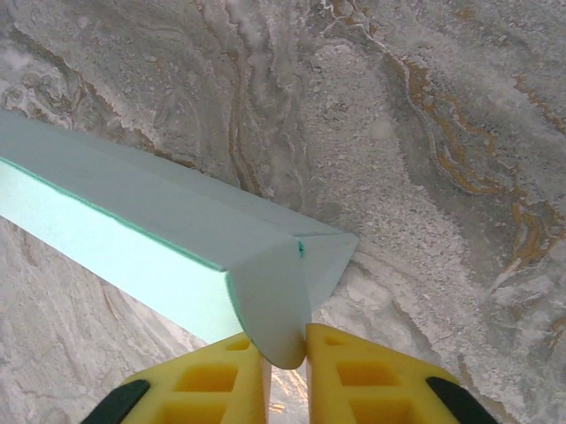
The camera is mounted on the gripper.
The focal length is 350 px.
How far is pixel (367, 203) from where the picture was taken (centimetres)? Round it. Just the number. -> 20
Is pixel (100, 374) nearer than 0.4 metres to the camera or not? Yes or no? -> Yes.
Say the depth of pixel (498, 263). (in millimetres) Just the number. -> 172
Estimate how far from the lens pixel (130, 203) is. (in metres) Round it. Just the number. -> 0.10
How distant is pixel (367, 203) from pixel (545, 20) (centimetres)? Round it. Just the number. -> 13
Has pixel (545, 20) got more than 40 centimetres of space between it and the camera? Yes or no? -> No.
